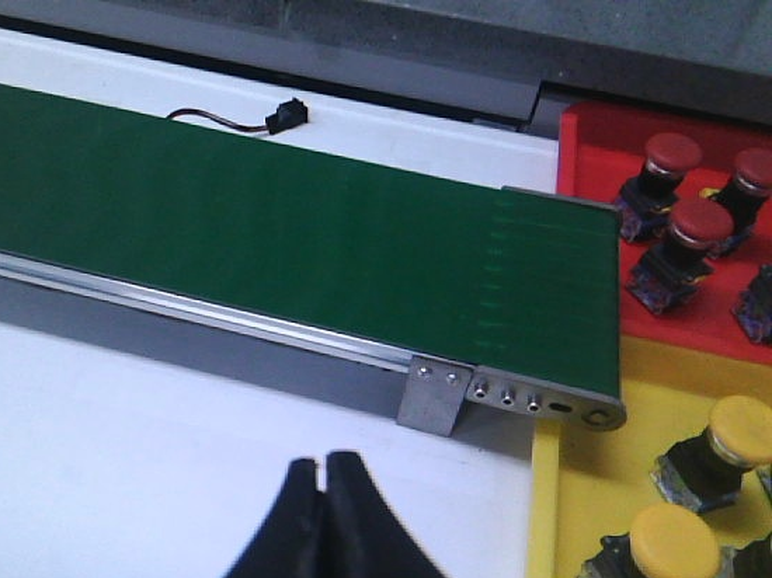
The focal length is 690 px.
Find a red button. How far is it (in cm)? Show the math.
Pixel: (674, 153)
Edges: (646, 152), (701, 152)
Apparent span = 701 - 646 = 55 px
Physical span ≈ 3.7 cm
Distance = focal length * physical span / apparent span = 690 * 3.7 / 55 = 46.4 cm
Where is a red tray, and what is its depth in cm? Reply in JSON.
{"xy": [605, 136], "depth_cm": 59.6}
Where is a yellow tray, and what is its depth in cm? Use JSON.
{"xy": [593, 483], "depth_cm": 40.1}
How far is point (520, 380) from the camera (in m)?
0.361
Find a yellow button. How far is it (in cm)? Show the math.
Pixel: (674, 546)
Edges: (630, 545), (717, 545)
Apparent span = 717 - 630 = 87 px
Physical span ≈ 3.8 cm
Distance = focal length * physical span / apparent span = 690 * 3.8 / 87 = 30.1 cm
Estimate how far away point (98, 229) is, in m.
0.417
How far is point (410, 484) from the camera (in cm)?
39.9
